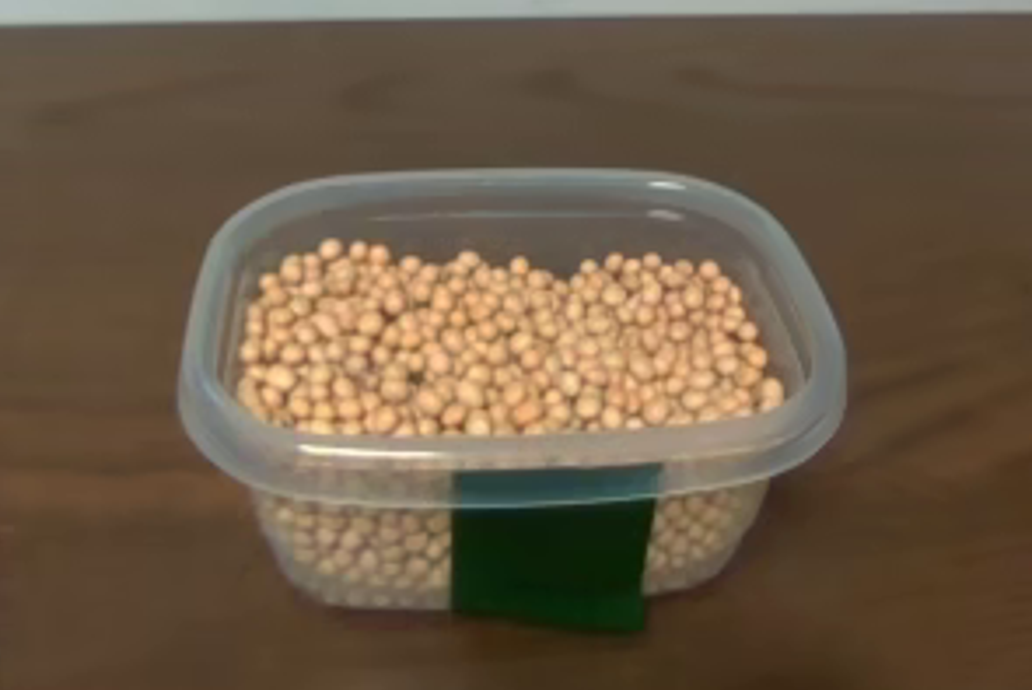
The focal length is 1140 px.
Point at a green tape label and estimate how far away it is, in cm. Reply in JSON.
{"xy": [543, 558], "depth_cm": 26.8}
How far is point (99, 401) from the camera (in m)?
0.361
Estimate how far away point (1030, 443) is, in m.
0.350
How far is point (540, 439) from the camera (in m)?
0.248
